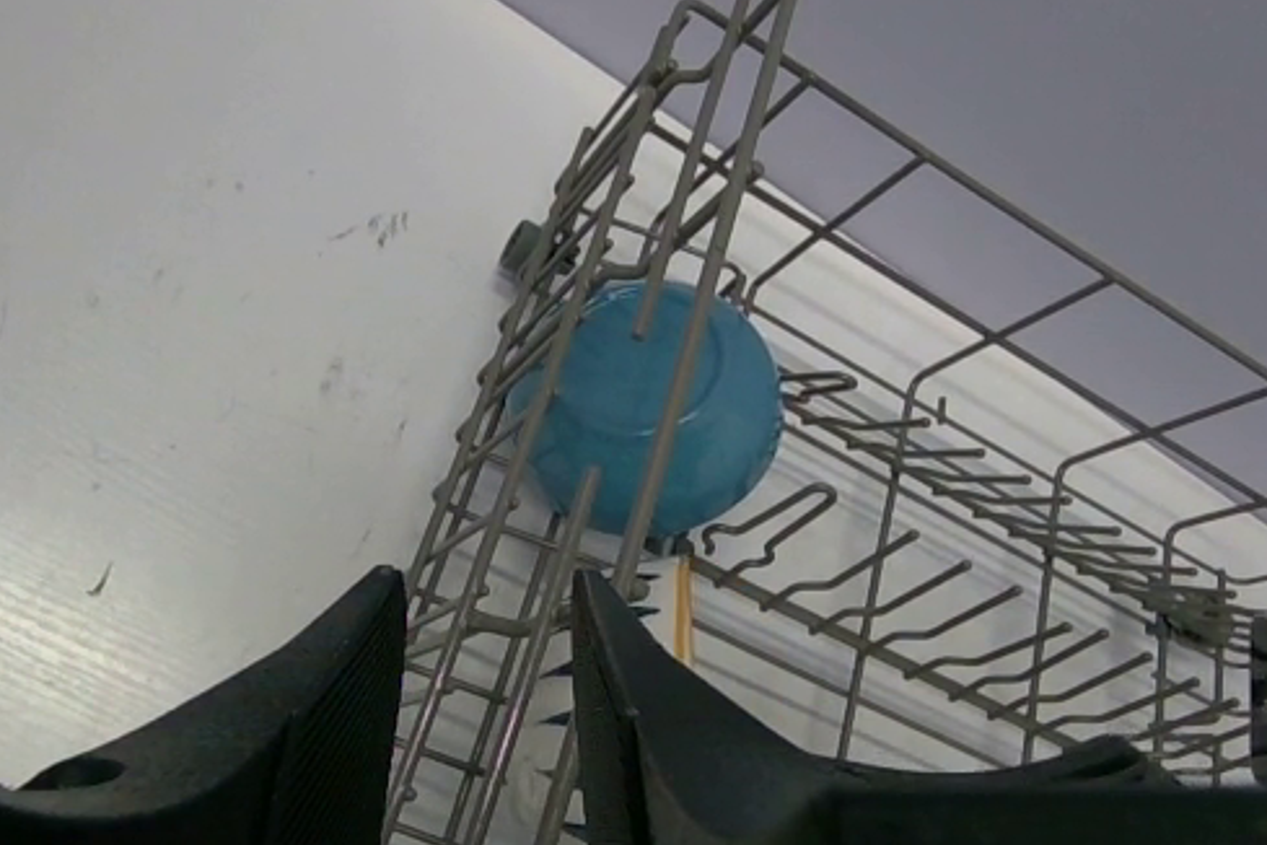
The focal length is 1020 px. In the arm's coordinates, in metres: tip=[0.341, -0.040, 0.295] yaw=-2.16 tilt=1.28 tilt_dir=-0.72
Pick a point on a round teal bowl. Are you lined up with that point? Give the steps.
Round teal bowl: at (607, 408)
Spot straight below the gripper: (211, 753)
Gap right in the image ≈ 0.117 m
Gap up in the image ≈ 0.125 m
Image right, in the arm's axes = (cos(yaw), sin(yaw)) = (cos(-2.16), sin(-2.16)) = (-0.556, -0.831)
Image up, in the arm's axes = (-sin(yaw), cos(yaw)) = (0.831, -0.556)
Move = gap right × image right + gap up × image up = 0.117 × (-0.556, -0.831) + 0.125 × (0.831, -0.556) = (0.039, -0.167) m
New position = tip + move = (0.341, -0.040) + (0.039, -0.167) = (0.380, -0.207) m
Length of the move = √(0.039² + (-0.167)²) = 0.171 m
Lined up (within 0.02 m)? 0.171 ≥ 0.02, so no
